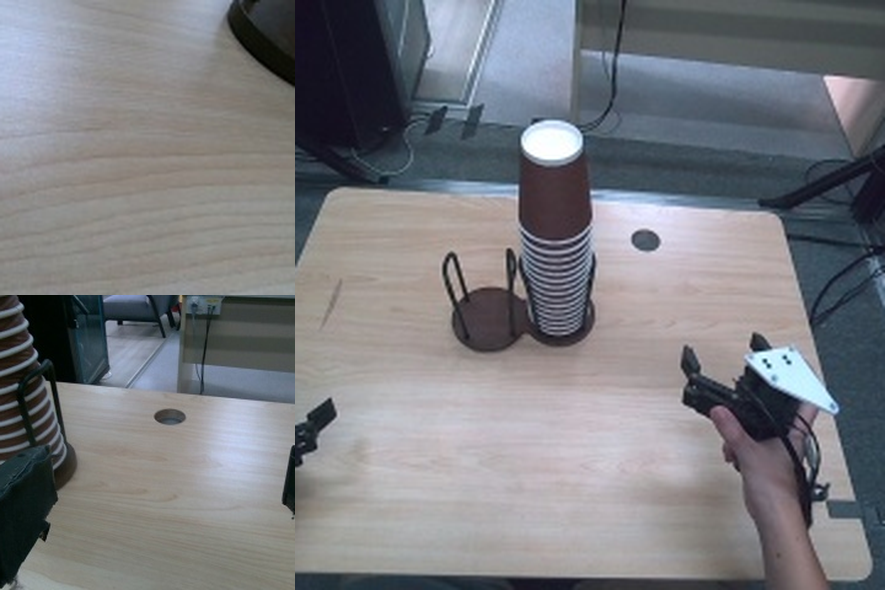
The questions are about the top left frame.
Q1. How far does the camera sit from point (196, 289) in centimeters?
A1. 15.5 centimetres

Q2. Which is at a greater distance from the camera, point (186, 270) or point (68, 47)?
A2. point (68, 47)

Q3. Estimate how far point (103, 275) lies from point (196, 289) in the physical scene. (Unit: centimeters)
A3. 3.0 centimetres

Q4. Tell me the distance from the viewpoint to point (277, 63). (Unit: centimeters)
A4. 28.2 centimetres

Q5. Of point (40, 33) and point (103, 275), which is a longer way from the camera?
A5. point (40, 33)

